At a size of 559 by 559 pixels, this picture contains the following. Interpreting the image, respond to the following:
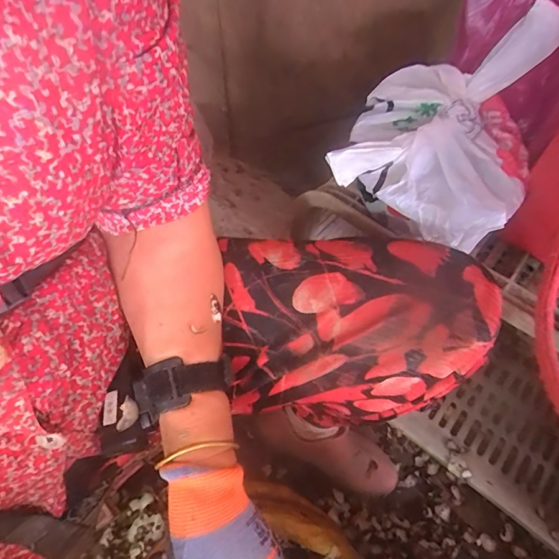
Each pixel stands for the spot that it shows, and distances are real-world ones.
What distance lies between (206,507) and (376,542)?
0.473 meters

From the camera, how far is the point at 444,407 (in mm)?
645

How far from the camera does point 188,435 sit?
266 mm

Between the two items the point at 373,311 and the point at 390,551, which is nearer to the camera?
the point at 373,311

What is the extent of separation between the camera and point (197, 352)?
28.9 cm

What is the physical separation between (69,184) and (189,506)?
19.6 cm

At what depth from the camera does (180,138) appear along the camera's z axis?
275 millimetres

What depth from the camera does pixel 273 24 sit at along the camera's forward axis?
71.6 cm

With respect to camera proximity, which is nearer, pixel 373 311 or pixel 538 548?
pixel 373 311

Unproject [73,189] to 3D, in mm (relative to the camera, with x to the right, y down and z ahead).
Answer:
(-105, -46, 211)

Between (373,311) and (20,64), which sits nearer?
(20,64)

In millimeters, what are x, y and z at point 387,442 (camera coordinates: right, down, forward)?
(186, 280, 697)

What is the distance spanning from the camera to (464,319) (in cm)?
27.2

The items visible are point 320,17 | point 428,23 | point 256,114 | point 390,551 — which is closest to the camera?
point 428,23

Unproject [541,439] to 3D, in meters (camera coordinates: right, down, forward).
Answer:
(0.394, 0.240, 0.611)

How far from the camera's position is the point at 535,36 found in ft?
1.133

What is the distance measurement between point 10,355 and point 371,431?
1.993ft

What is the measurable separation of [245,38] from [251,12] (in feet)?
0.146

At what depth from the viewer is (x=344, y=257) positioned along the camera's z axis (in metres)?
0.303

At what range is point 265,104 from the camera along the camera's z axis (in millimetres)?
820

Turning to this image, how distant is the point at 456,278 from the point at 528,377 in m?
0.573

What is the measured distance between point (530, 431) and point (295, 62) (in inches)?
27.98

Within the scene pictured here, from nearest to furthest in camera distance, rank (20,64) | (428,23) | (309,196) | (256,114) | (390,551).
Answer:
(20,64) → (309,196) → (428,23) → (390,551) → (256,114)
